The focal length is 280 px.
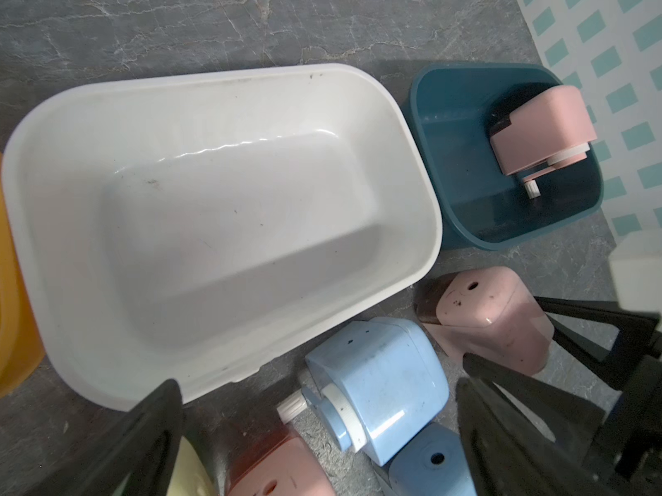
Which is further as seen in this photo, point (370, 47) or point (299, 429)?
point (370, 47)

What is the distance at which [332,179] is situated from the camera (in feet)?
0.85

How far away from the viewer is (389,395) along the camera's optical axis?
0.525 ft

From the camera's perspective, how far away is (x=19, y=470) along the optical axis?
14.8 centimetres

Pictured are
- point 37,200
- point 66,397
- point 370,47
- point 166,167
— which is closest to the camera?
point 37,200

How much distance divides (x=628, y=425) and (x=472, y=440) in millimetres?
134

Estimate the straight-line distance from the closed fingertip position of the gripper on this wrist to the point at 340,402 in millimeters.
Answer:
69

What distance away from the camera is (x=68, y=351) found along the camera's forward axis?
0.389 feet

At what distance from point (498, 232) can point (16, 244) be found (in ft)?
1.29

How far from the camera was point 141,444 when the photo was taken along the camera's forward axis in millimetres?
77

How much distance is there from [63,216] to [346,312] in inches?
6.64

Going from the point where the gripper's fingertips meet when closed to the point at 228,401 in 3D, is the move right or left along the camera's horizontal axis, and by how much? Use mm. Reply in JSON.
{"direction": "left", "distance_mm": 68}

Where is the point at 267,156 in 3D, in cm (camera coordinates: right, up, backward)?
(-5.5, 7.5, -23.7)

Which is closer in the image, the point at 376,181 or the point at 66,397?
the point at 66,397

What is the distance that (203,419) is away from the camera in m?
0.19

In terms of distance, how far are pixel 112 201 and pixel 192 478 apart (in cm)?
16.8

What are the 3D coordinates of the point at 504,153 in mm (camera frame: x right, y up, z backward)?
(210, 108, -347)

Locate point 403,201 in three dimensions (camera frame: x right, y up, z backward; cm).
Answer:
(6.1, 3.8, -23.9)

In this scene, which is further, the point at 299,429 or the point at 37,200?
the point at 299,429

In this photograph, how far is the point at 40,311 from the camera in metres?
0.12

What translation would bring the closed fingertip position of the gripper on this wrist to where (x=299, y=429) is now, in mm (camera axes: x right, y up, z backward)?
(-19, -80, -115)

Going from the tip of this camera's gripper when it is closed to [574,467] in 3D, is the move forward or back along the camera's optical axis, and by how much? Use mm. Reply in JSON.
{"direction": "back", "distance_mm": 37}

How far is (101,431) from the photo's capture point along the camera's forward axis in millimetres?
165

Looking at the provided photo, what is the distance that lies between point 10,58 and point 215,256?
191 mm

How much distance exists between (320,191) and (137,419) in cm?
20.3

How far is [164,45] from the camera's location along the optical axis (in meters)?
0.22

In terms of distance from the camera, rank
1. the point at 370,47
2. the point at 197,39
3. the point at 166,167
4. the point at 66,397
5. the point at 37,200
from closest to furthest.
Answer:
the point at 37,200
the point at 66,397
the point at 166,167
the point at 197,39
the point at 370,47
